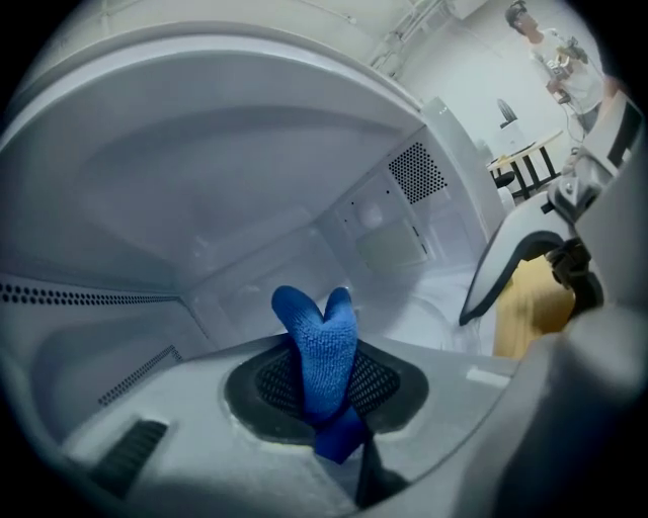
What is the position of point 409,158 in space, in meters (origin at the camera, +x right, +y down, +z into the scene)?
(0.096, -0.110, 0.140)

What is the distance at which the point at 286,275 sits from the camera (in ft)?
0.97

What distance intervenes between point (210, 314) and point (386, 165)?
13.43 inches

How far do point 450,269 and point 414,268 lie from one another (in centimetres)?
5.0

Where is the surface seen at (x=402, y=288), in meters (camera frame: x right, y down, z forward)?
(0.122, 0.050, 0.219)

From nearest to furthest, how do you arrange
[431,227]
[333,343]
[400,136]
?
[333,343], [400,136], [431,227]

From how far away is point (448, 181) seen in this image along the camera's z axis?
0.406 ft

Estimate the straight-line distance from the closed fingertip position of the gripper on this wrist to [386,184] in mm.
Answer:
177

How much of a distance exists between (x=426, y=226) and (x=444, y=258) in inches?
1.90

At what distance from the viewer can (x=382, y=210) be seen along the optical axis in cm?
20.2

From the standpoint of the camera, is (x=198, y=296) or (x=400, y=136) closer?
(x=400, y=136)

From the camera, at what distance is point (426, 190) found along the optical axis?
0.15 metres

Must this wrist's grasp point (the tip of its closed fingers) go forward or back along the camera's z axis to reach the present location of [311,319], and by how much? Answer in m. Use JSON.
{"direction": "back", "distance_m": 0.036}

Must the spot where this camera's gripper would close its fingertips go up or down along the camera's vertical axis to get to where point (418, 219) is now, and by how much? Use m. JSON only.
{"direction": "up", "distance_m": 0.100}

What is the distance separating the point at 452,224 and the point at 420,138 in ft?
0.33

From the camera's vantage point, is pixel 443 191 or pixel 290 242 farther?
pixel 290 242

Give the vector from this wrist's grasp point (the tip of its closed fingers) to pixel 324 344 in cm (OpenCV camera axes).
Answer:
(-0.8, -1.2, -4.4)

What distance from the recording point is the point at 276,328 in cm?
26.9

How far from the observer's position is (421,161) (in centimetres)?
13.4

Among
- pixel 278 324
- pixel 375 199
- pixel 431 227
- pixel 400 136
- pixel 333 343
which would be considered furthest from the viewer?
pixel 278 324

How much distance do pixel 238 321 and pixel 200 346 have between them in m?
0.07

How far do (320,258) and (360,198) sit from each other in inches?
6.28

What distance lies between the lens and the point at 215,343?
7.89 inches

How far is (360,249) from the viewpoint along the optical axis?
26.9 centimetres

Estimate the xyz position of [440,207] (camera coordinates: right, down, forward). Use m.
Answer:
(0.131, -0.055, 0.142)

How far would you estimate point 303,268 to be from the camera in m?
0.32

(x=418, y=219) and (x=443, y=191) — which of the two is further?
(x=418, y=219)
